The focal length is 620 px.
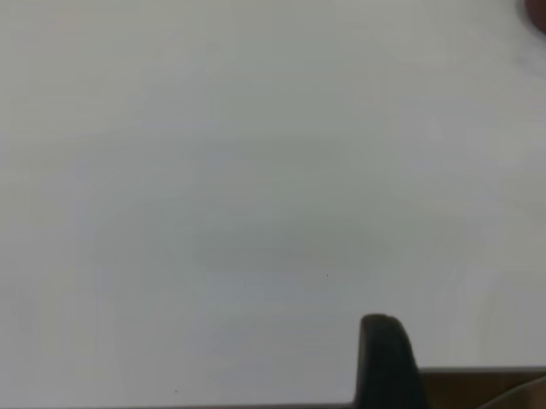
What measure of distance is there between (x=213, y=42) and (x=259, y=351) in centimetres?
29.2

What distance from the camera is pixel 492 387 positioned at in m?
1.250

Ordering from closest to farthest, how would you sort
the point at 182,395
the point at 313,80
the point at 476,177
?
the point at 182,395
the point at 476,177
the point at 313,80

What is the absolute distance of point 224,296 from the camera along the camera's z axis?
1.571ft

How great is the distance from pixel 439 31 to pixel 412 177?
0.157m

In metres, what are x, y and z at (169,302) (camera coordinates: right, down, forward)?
(-0.079, 0.076, 0.478)

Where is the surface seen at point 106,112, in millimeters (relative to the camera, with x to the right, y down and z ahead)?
(-146, -81, 554)

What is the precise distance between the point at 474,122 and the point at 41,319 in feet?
1.272

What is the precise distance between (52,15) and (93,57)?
66 millimetres

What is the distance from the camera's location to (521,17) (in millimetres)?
587

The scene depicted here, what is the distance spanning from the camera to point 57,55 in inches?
22.90

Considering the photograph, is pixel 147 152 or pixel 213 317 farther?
pixel 147 152

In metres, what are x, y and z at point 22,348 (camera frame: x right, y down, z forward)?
(-0.185, 0.107, 0.466)

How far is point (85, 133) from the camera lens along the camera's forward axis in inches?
21.45

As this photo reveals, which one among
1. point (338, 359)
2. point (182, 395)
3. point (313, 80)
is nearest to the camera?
point (338, 359)

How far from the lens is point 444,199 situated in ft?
1.671

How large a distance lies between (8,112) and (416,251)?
1.214 ft

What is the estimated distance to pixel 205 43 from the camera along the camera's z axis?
22.99 inches

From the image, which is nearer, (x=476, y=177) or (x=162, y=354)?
(x=162, y=354)

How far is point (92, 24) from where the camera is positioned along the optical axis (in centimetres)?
59.6

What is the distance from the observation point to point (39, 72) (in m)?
0.574

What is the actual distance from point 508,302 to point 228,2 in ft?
1.219
